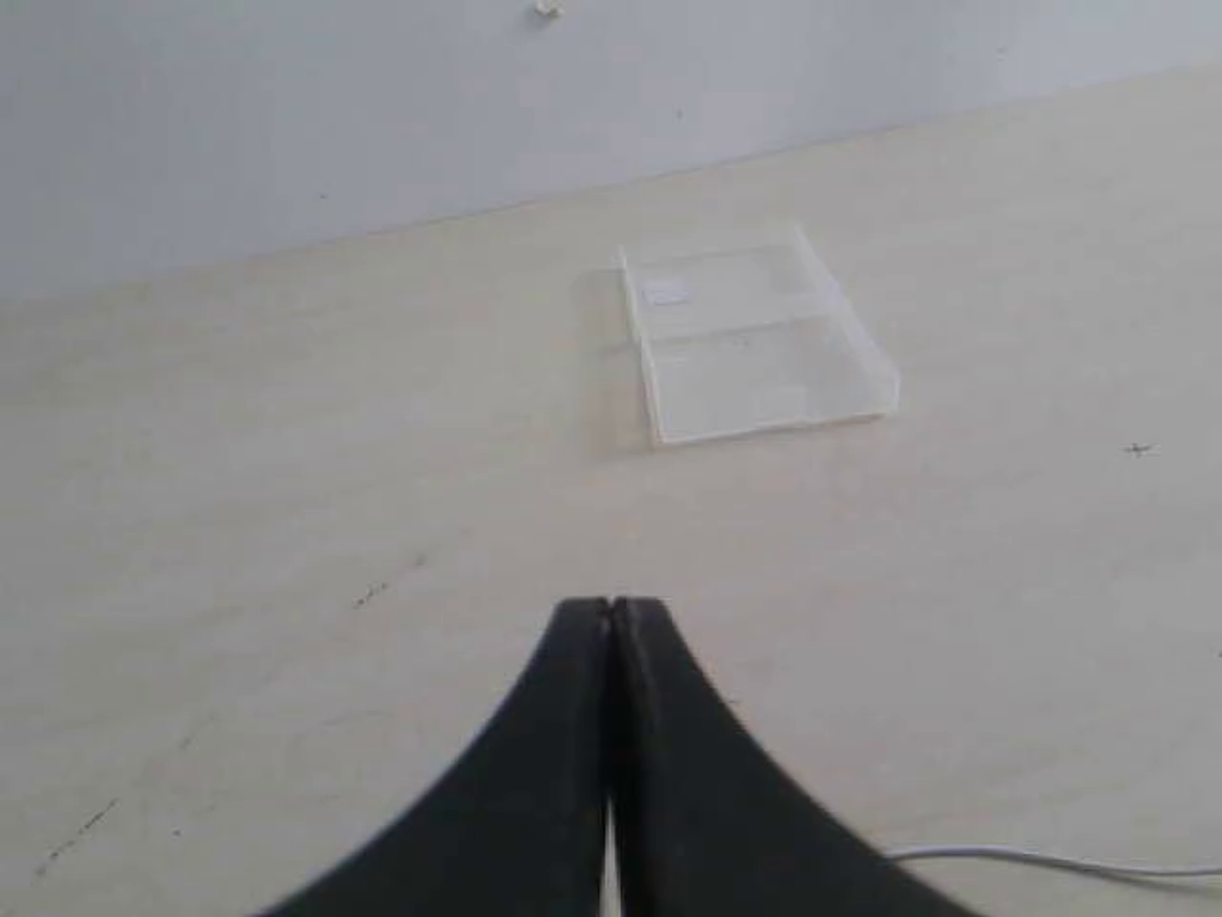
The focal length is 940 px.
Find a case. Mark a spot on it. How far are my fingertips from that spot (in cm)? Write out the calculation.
Where the fingertips would meet: pixel (620, 666), depth ≈ 12.0 cm
Case: pixel (749, 344), depth ≈ 48.9 cm
Ahead = object depth − fingertip depth = 48.9 − 12.0 = 36.9 cm
Right of the fingertips ≈ 7.2 cm
Down from the fingertips ≈ -6.9 cm
Distance = √(ahead² + right² + down²) = √(36.9² + 7.2² + (-6.9)²) = 38.2 cm
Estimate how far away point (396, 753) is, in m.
0.315
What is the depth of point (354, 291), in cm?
59.6
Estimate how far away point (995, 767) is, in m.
0.286
